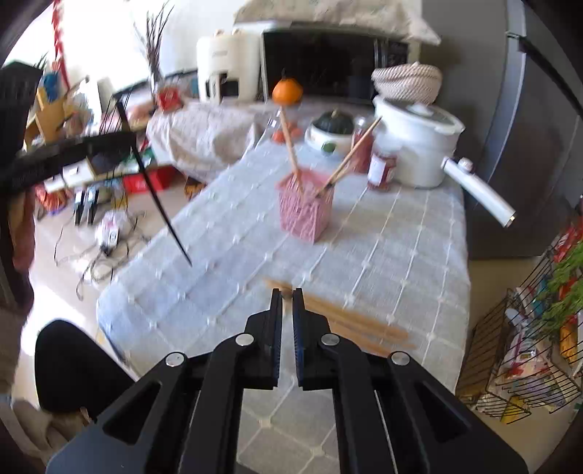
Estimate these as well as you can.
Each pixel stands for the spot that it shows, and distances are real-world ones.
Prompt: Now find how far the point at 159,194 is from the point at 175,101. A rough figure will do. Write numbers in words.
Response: fifty-three centimetres

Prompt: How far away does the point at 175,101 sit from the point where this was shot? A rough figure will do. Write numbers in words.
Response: sixty-nine centimetres

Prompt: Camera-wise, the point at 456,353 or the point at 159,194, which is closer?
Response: the point at 456,353

